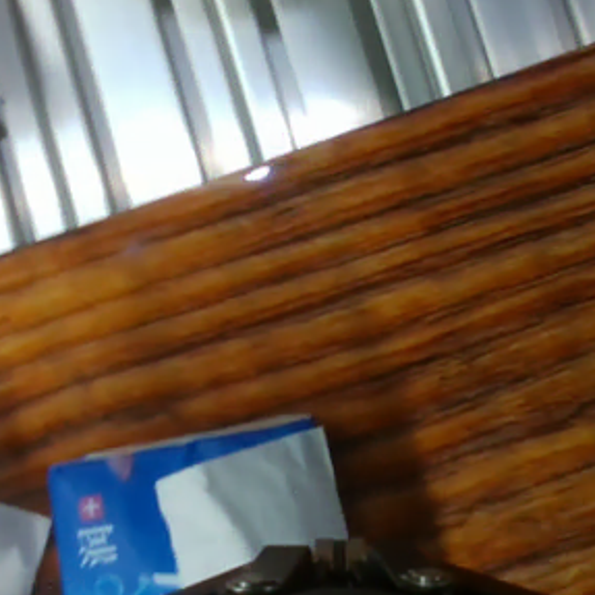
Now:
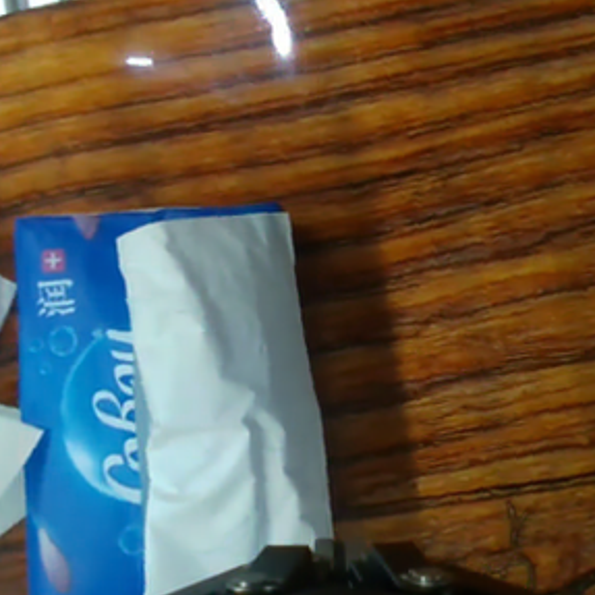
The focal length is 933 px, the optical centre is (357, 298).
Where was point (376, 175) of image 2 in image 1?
[399, 365]
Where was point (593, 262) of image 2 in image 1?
out of view
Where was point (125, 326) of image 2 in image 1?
[171, 569]
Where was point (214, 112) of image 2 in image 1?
[231, 321]
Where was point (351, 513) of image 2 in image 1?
out of view
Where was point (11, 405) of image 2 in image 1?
out of view
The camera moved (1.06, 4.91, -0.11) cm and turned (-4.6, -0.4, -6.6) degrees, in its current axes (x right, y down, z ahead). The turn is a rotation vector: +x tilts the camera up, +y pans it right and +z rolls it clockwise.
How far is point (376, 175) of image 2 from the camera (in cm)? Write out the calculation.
Match in image 1: (399, 365)
Lens distortion: small
With the camera's turn undone = (399, 365) rotated by (4.6, 0.4, 6.6) degrees = (402, 295)
Parallax in y = 295 - 175 = 120 px
Pixels from centre = 295 - 298 = -3 px
Depth = (focal length × move down - pixels from centre × move ahead) / parallax = (933 × 4.91 - (-3) × (-0.11)) / 120 = (4581.03 - 0.33) / 120 = 4580.7 / 120 = 38.2 cm
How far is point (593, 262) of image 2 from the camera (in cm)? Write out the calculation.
Match in image 1: out of view, so can't triangulate
Depth ≈ 38.1 cm
